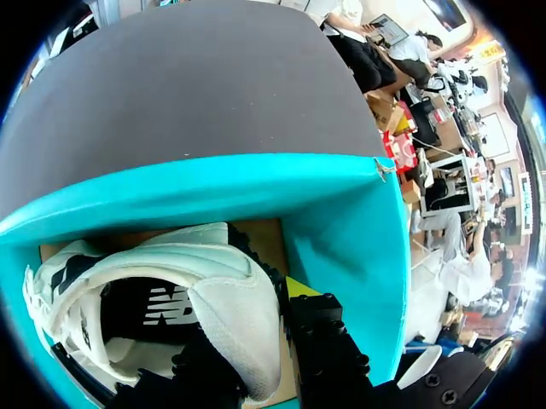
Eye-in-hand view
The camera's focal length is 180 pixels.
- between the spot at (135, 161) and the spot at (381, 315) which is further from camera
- the spot at (135, 161)
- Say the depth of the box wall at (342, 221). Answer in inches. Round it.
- 4 inches
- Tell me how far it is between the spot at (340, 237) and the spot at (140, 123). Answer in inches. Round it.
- 9 inches
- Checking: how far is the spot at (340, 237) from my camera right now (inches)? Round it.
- 4 inches
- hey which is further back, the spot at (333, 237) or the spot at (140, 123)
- the spot at (140, 123)
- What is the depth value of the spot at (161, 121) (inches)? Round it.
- 7 inches
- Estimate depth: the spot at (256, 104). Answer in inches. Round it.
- 8 inches
